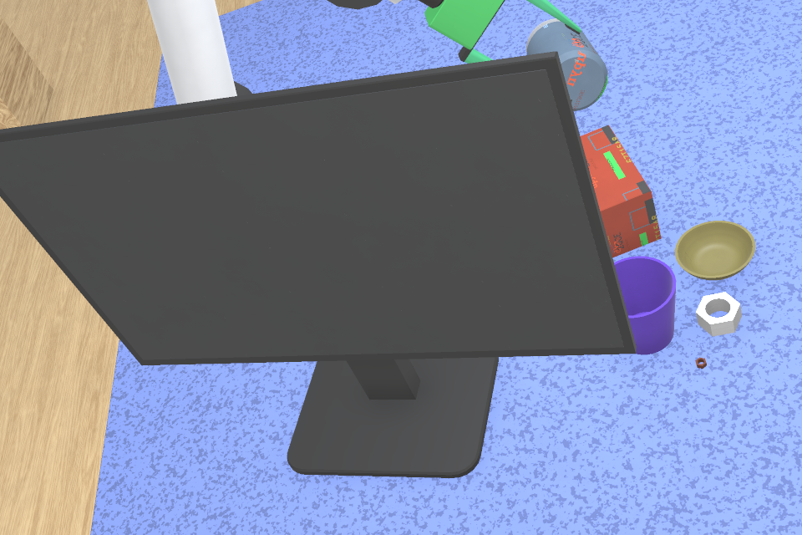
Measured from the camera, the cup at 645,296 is 106.3 centimetres away.
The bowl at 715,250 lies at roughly 110.2 centimetres from the camera.
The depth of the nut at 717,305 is 104.5 centimetres.
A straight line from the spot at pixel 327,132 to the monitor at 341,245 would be 13.5 centimetres long.
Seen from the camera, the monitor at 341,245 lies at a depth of 90.4 centimetres.
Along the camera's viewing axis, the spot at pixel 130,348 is 111.9 centimetres out.
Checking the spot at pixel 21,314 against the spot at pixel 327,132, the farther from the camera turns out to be the spot at pixel 21,314.
